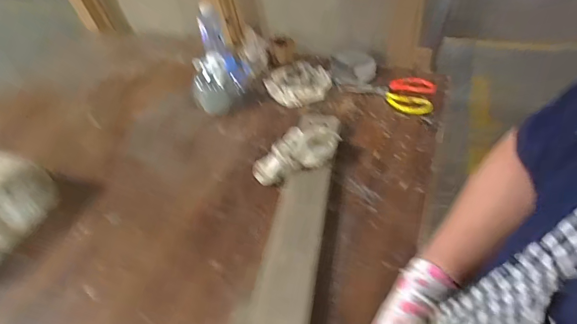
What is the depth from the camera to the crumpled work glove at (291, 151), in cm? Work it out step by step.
Edges: (252, 172), (341, 137)
Actual size parallel to the image plane ≈ 17.7 cm
Size in the image = sqrt((341 - 252)^2 + (172 - 137)^2) = 96 px
Focal length ≈ 370 px
Distance = focal length * actual size / size in the image = 370 * 17.7 / 96 = 68.2 cm
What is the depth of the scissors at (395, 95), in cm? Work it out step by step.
Edges: (340, 86), (432, 101)
Actual size parallel to the image plane ≈ 21.9 cm
Size in the image = sqrt((432 - 340)^2 + (101 - 86)^2) = 93 px
Distance = focal length * actual size / size in the image = 370 * 21.9 / 93 = 87.1 cm
